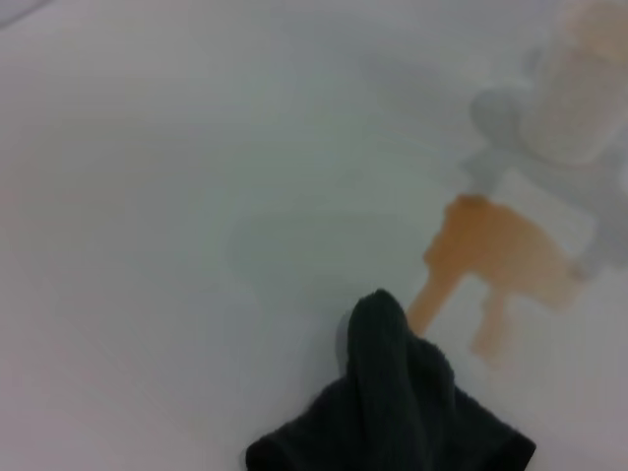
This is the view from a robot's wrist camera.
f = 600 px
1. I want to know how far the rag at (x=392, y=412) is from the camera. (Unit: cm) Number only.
23.4
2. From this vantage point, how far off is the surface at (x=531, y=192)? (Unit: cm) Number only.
36.4
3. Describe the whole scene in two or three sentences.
A pale, smooth surface has an irregular orange-brown patch on it that looks like a spill. A dark, bunched-up cloth is at the bottom edge of the view. A pale, cup-like object stands at the upper right.
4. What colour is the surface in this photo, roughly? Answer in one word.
White
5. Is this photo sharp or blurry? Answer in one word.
Blurry
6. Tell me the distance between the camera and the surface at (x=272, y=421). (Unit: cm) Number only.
25.2
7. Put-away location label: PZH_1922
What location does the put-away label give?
PZH_1922
